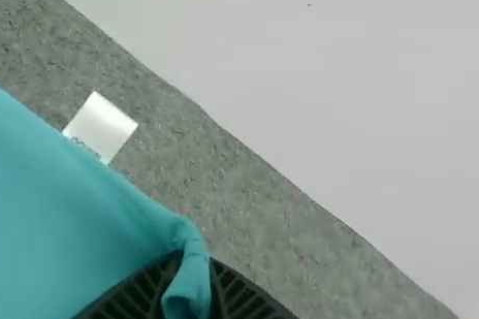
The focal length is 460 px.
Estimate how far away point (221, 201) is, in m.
0.364
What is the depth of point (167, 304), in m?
0.111
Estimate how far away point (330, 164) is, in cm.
42.6
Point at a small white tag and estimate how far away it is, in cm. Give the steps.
Location: (100, 126)
Endpoints: (78, 111), (122, 145)
Span in pixels = √((122 − 78)² + (145 − 111)²) = 56 px
Real span ≈ 3.7 cm
Depth = focal length × real span / span in pixels = 460 × 3.7 / 56 = 30.4 cm
